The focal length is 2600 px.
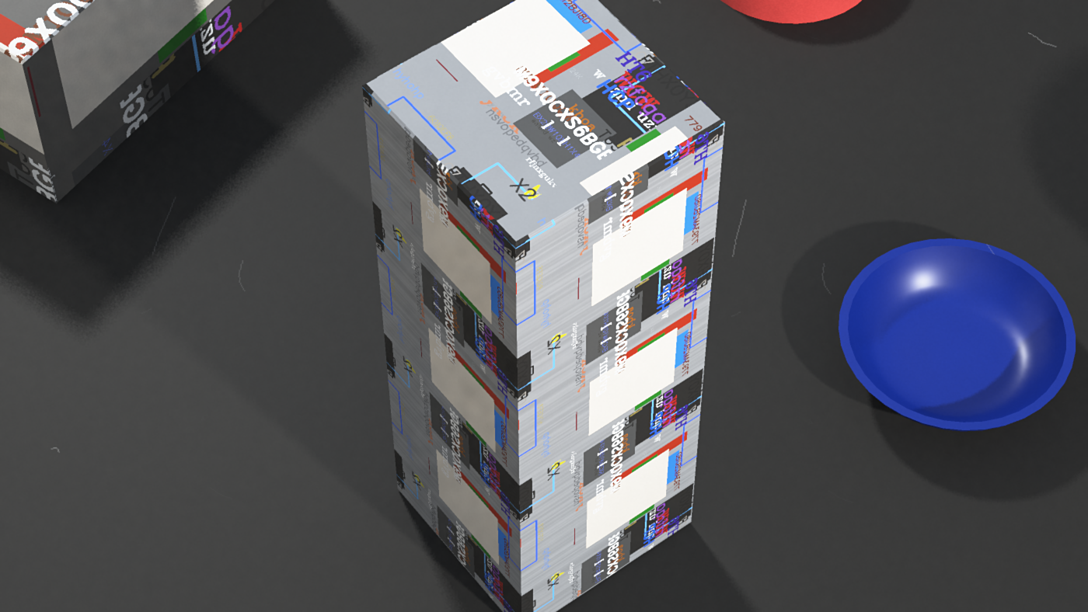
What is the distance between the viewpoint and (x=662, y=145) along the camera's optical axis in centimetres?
65.5

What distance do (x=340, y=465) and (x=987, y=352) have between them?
0.215 m

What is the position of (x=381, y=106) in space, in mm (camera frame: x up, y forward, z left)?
(51, 664, 42)

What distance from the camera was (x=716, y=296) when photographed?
0.871m

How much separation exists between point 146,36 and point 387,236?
8.41 inches

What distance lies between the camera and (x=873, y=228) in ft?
2.912

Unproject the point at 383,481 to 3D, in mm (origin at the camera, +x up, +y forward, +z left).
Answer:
(-56, 828, 51)

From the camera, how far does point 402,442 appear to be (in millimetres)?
795

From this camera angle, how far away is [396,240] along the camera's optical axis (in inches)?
27.81

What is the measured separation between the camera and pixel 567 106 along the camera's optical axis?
663mm

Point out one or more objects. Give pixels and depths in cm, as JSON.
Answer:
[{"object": "box", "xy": [544, 292], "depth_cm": 66.1}]

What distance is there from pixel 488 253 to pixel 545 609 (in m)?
0.175

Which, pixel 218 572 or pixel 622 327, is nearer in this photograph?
pixel 622 327

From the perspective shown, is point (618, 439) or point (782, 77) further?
point (782, 77)

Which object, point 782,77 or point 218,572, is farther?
point 782,77

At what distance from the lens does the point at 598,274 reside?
673 millimetres

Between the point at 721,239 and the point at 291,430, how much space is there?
16.2 cm

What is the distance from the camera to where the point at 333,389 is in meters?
0.849
